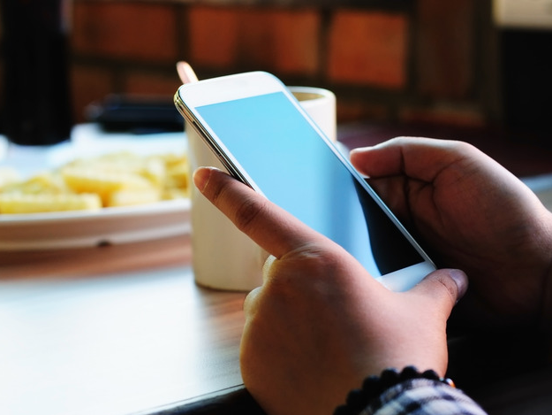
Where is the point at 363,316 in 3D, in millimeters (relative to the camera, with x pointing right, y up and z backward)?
(47, -59, -447)

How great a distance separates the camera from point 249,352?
0.46 m

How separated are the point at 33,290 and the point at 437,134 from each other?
69 centimetres

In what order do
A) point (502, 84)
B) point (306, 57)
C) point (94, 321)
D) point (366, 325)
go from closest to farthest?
1. point (366, 325)
2. point (94, 321)
3. point (502, 84)
4. point (306, 57)

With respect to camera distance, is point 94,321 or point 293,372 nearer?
point 293,372

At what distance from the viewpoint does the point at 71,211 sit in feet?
2.29

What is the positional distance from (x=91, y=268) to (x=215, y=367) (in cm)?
22

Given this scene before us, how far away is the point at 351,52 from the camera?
1.38 m

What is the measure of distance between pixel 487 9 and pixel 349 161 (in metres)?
0.69

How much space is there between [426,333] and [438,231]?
0.50 feet

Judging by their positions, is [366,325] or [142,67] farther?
[142,67]

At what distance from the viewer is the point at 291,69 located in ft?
4.90

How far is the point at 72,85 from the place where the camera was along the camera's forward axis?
2.01m

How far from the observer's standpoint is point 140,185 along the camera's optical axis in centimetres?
75

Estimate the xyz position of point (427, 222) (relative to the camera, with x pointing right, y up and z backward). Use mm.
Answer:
(111, -11, -607)

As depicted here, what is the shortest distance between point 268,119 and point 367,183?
9 cm

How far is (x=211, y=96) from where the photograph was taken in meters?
0.54

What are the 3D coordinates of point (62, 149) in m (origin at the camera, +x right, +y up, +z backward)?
(-0.27, 0.07, -1.04)

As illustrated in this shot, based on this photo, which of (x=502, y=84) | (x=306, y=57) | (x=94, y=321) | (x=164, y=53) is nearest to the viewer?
(x=94, y=321)

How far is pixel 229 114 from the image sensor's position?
0.54 m

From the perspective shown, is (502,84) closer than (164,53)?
Yes

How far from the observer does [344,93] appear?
1.43 metres

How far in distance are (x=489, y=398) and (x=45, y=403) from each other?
12.3 inches
